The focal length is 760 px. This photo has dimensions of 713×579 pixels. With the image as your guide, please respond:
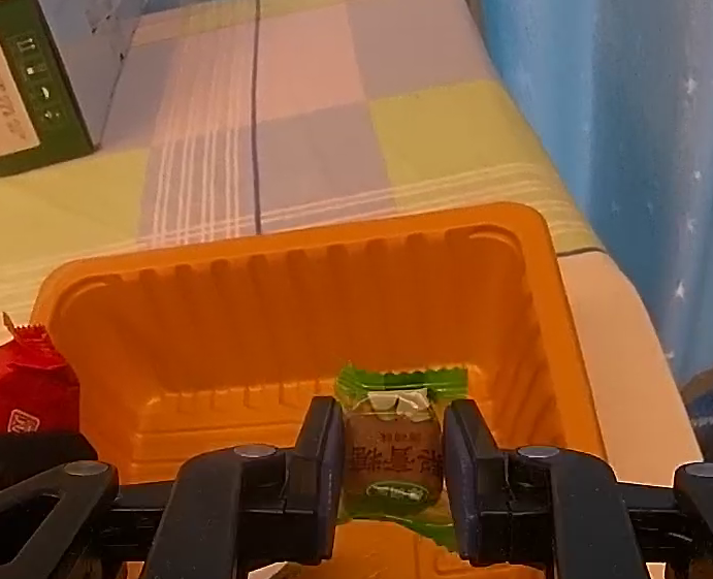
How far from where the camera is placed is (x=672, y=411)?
0.304m

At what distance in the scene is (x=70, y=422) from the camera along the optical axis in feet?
0.620

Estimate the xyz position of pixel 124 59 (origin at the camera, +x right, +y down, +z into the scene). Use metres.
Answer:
(-0.198, -0.191, 0.615)

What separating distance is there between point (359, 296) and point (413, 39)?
0.303 metres

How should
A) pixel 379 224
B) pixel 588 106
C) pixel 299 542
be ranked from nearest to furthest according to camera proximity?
pixel 299 542 < pixel 379 224 < pixel 588 106

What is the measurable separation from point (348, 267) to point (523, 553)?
9.11 inches

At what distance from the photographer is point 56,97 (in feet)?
1.580

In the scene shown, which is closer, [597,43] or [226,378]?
[226,378]

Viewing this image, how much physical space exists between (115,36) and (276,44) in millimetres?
136

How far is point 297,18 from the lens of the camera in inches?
24.23

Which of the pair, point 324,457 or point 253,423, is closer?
point 324,457

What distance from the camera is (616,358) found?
32.8 centimetres

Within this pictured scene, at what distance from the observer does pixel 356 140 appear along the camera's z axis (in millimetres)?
475

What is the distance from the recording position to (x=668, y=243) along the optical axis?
87.6 centimetres

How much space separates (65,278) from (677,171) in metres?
0.686

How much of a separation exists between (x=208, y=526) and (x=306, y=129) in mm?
431

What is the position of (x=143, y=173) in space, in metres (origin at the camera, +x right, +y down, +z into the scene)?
(-0.138, -0.074, 0.487)

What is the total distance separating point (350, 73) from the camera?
0.535 m

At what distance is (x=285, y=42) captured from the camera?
0.585 metres

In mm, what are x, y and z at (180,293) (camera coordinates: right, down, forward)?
(-76, 2, 328)

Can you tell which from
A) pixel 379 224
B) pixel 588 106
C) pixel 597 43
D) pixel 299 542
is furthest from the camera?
pixel 588 106

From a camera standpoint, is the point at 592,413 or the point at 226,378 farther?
the point at 226,378

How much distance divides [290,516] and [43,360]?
112 mm
